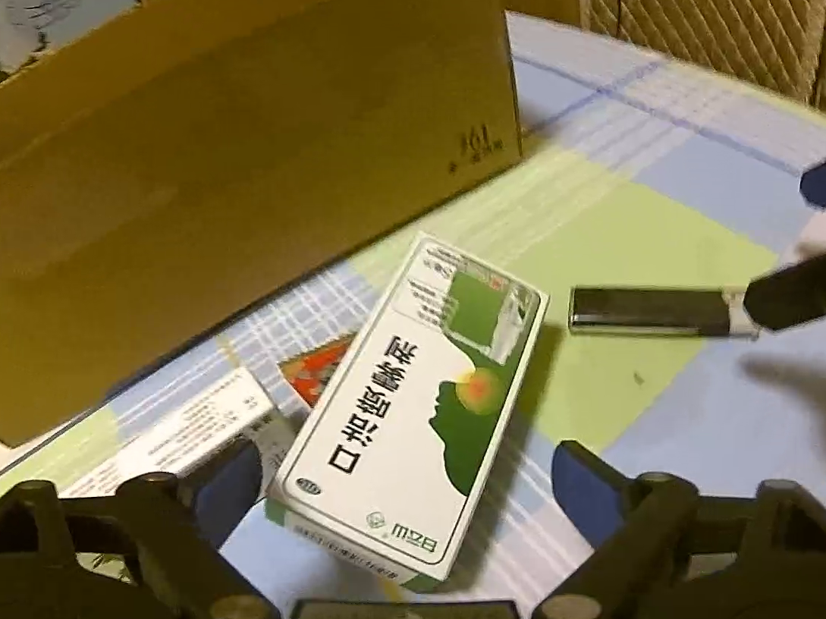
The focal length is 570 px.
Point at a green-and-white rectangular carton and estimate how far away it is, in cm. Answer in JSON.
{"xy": [384, 471], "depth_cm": 15.7}
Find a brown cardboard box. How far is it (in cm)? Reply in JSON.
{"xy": [288, 105], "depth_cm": 22.5}
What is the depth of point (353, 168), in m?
0.261
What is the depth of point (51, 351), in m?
0.228
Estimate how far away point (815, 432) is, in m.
0.167
